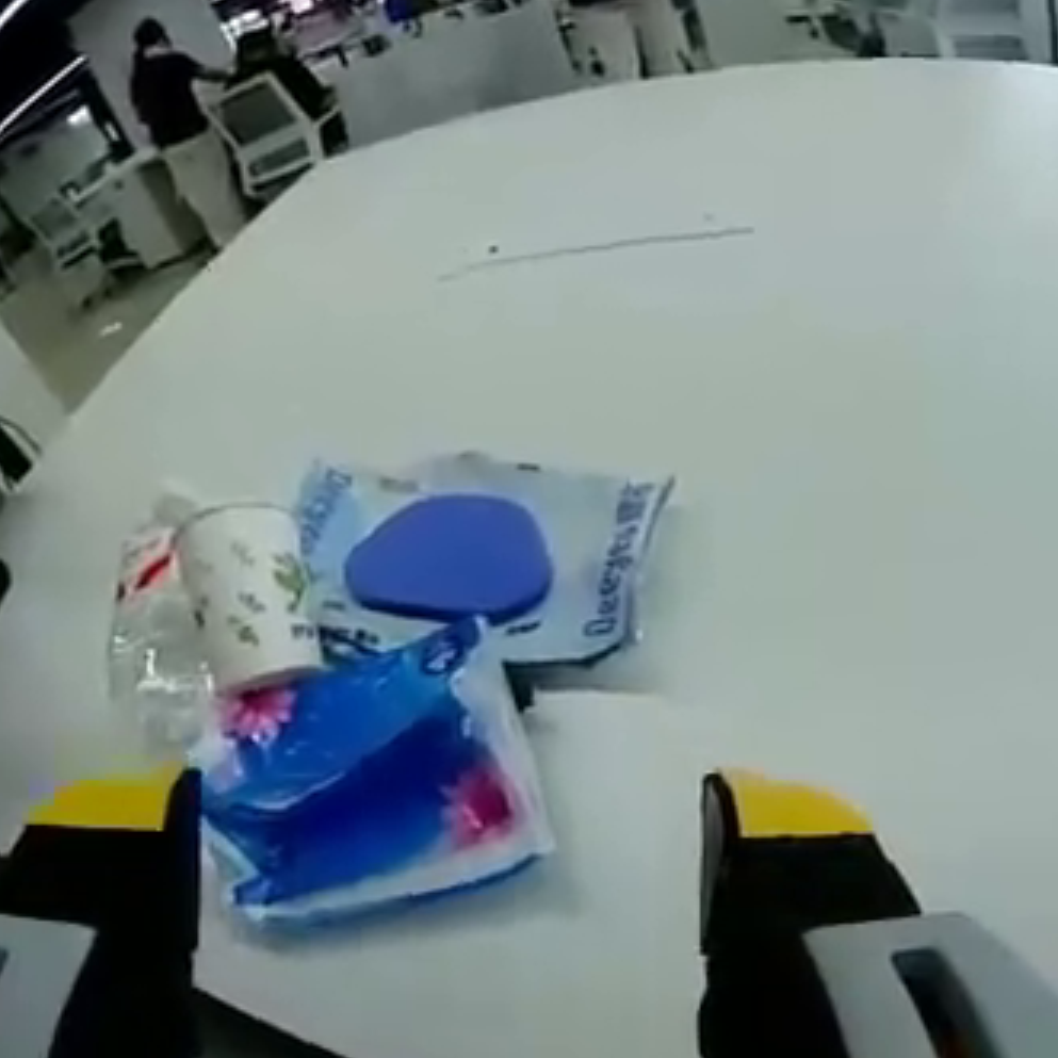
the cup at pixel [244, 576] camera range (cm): 29
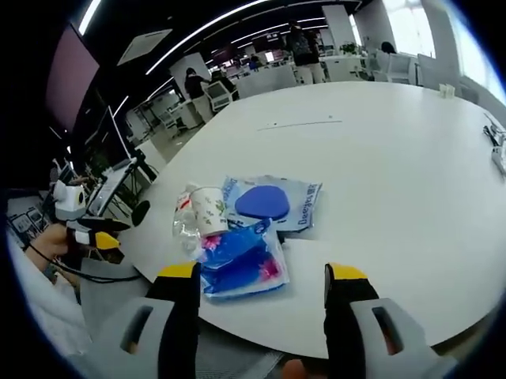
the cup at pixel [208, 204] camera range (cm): 27
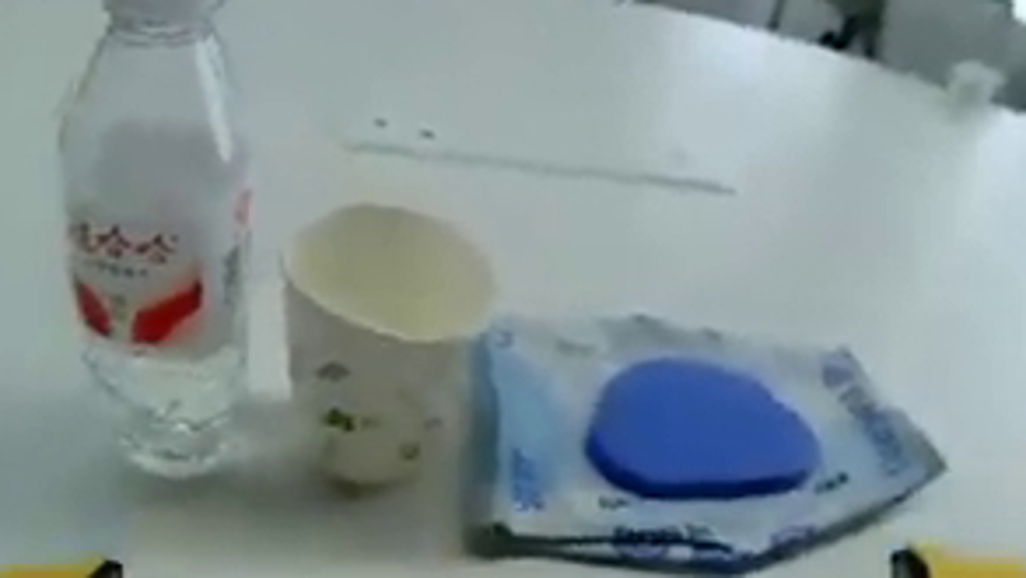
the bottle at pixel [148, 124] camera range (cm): 17
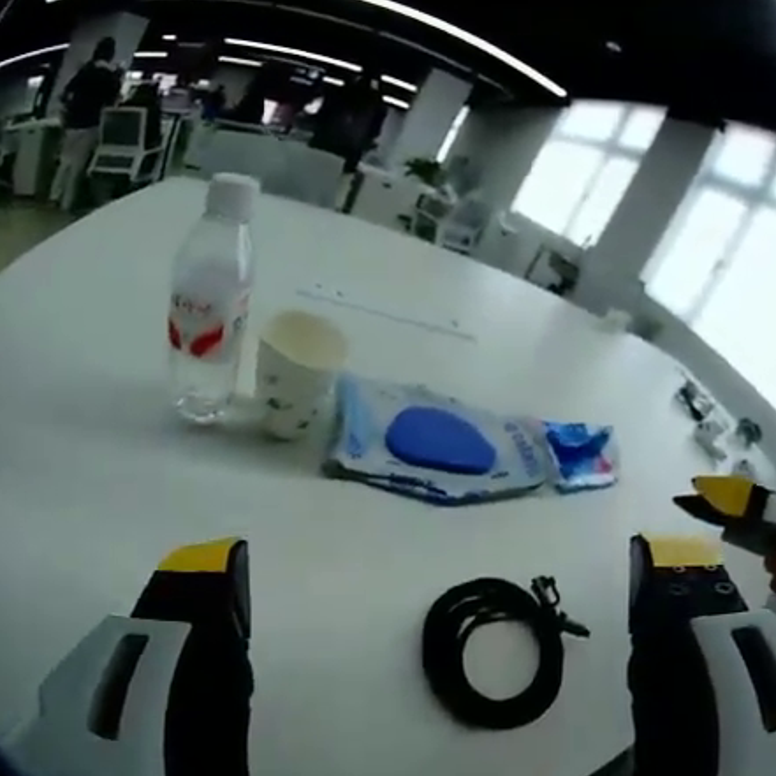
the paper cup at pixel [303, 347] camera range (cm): 25
